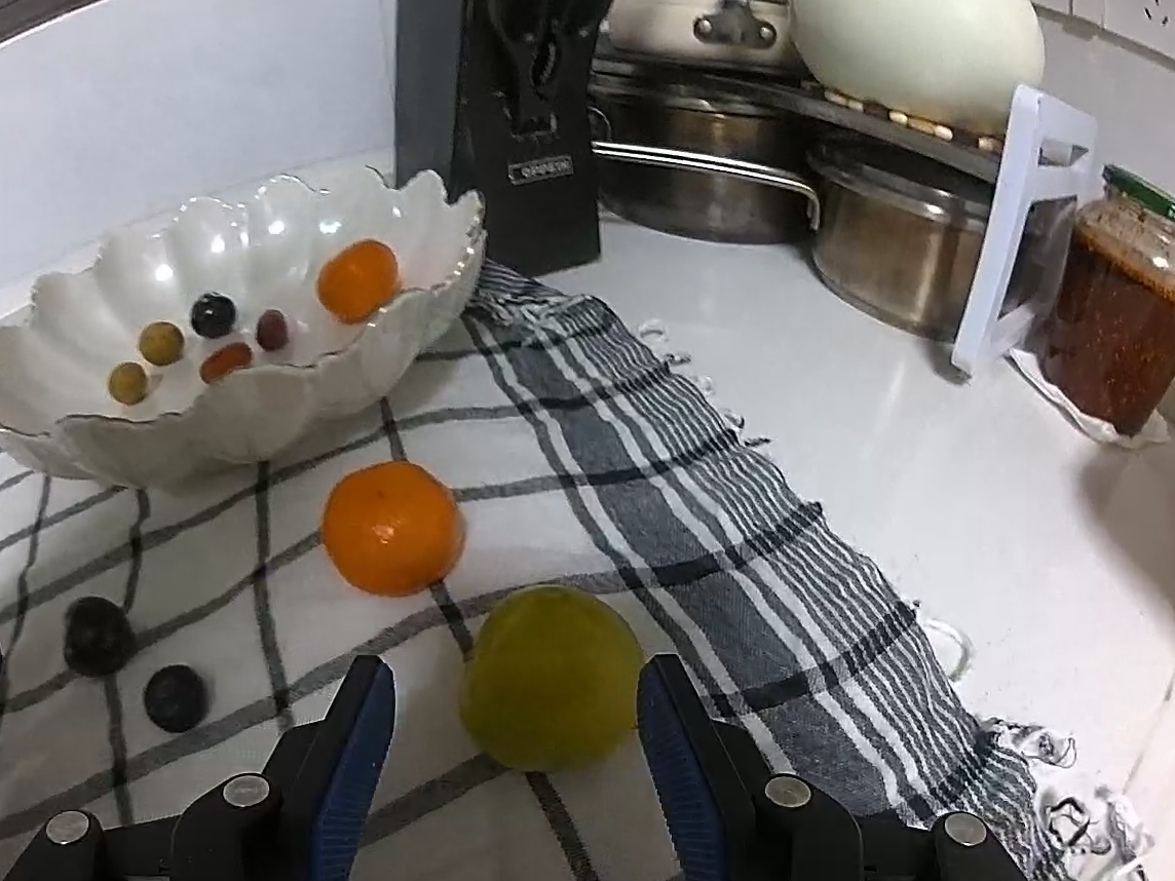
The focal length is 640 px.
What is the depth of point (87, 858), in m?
0.056
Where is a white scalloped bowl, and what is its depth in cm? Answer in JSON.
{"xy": [25, 369], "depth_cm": 26.9}
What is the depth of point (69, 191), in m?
0.342
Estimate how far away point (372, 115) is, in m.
0.432
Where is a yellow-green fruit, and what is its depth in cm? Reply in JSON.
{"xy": [554, 677], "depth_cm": 14.0}
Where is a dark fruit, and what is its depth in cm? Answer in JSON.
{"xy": [99, 636], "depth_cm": 17.7}
